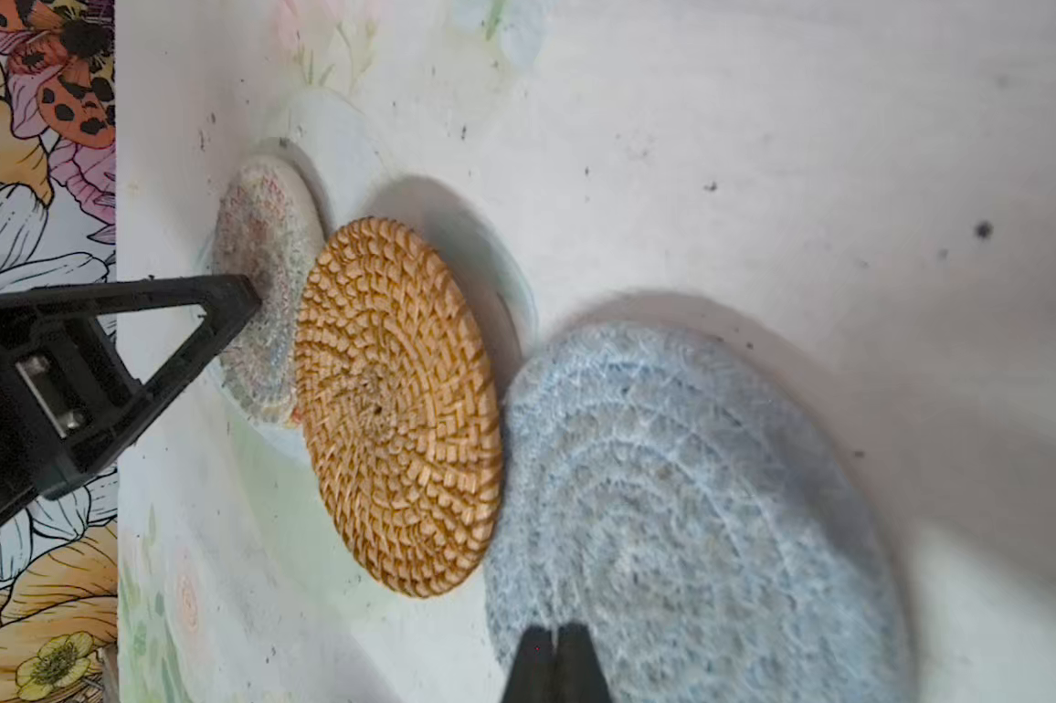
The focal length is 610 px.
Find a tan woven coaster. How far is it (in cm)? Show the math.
Position in the image: (396, 392)
Edges: (344, 227), (453, 587)
Size in the image = √((453 - 344)² + (587 - 227)²) = 376 px
Actual size ≈ 10.7 cm
Distance from the camera = focal length × actual size / size in the image = 610 × 10.7 / 376 = 17.4 cm
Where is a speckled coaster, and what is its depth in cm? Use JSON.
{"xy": [682, 524], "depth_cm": 12.2}
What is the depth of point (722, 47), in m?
0.115
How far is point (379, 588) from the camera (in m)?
0.218
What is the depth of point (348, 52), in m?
0.208
